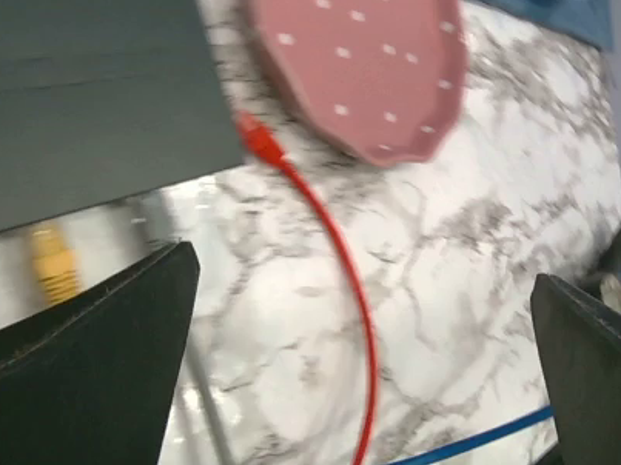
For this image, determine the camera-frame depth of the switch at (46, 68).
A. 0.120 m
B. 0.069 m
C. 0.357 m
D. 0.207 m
D
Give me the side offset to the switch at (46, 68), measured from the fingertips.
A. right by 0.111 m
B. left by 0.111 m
B
